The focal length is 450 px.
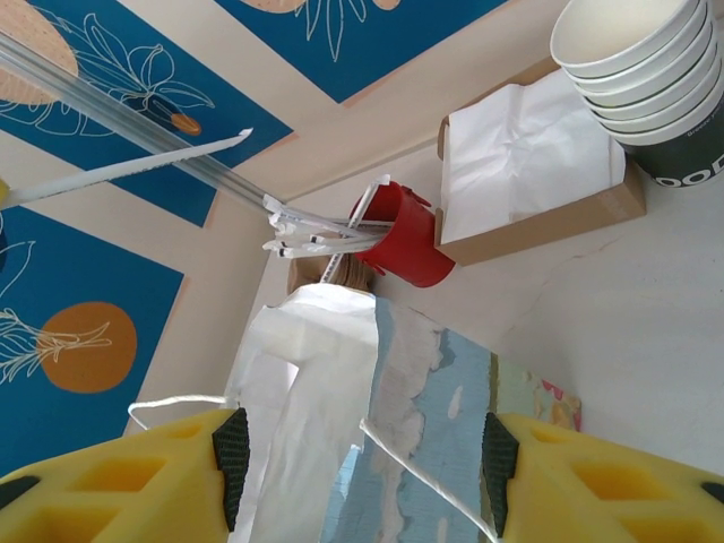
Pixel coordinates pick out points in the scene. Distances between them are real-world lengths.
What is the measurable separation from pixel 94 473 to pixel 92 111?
94.2 cm

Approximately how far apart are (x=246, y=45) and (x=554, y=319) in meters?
0.553

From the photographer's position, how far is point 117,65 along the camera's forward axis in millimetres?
740

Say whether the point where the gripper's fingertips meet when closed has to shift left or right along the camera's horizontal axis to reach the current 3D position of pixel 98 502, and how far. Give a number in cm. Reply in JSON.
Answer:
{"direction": "left", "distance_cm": 3.6}

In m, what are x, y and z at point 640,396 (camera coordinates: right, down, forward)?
(0.228, 0.101, 0.356)

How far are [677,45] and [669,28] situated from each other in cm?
1.5

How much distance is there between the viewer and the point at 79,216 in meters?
0.799

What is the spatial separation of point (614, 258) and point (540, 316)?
0.088m

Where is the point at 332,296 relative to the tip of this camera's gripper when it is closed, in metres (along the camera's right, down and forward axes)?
(-0.018, -0.018, 0.180)

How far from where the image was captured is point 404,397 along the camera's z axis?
0.233 meters

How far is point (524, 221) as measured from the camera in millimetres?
449

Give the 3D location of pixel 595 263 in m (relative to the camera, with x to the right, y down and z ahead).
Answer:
(0.229, -0.008, 0.430)

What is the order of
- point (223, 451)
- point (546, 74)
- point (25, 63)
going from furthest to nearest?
1. point (25, 63)
2. point (546, 74)
3. point (223, 451)

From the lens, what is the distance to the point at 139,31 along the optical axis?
25.79 inches

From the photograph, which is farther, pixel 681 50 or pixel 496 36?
pixel 496 36

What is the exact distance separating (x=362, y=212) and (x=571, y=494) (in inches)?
18.57

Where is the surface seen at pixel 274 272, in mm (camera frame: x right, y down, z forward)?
(-175, 1, 914)

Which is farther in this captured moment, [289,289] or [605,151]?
[289,289]

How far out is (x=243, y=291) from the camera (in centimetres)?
100.7

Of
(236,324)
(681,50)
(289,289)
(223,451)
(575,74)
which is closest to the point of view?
(223,451)

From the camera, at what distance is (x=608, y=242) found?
429 mm

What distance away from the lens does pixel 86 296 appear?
0.792 meters

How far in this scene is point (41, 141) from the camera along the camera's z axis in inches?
30.38

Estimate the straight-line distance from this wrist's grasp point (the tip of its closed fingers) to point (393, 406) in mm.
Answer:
135

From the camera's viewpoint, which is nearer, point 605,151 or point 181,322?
point 605,151

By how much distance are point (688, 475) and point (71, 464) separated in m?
0.093

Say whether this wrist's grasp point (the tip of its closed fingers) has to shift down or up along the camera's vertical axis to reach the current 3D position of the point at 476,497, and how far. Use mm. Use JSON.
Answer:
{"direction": "down", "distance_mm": 98}
